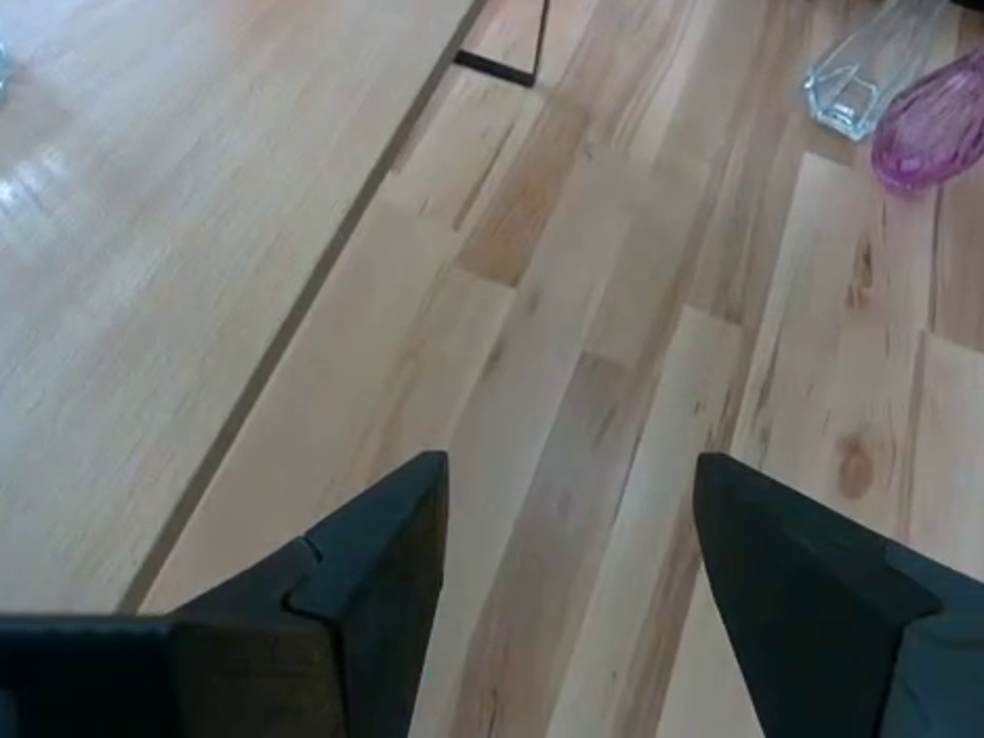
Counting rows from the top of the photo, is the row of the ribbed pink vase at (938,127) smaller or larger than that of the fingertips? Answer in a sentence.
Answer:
The row number is smaller for the ribbed pink vase at (938,127).
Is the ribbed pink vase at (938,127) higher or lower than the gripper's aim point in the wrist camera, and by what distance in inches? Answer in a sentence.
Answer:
The TCP, moving up or down in the tool frame to center on the ribbed pink vase at (938,127), needs to go 2.0 inches up.
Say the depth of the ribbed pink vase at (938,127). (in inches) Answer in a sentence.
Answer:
The depth at the ribbed pink vase at (938,127) is 15.6 inches.
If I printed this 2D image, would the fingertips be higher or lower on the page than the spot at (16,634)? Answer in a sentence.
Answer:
In the 2D image, the fingertips appear higher than the spot at (16,634).
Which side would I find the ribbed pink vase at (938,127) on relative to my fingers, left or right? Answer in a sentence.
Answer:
Measured against the claw, the ribbed pink vase at (938,127) lies right.
